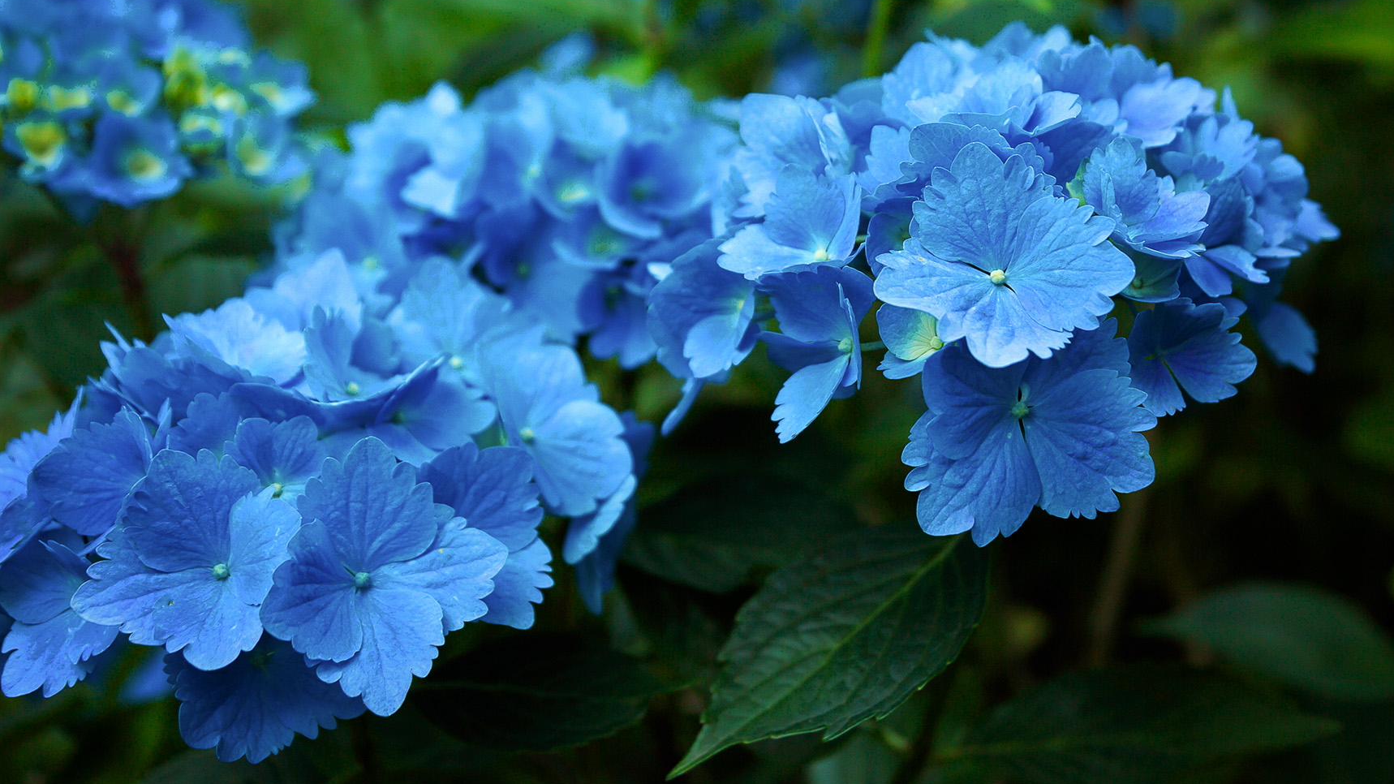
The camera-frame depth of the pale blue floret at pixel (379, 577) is 295mm.
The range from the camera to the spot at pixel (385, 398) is 319mm.
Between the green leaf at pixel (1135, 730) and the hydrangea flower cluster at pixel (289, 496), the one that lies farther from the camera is the green leaf.
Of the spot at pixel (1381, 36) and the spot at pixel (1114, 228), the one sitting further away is the spot at pixel (1381, 36).
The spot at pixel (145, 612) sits 285mm from the camera.
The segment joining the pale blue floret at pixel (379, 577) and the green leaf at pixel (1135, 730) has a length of 187mm.
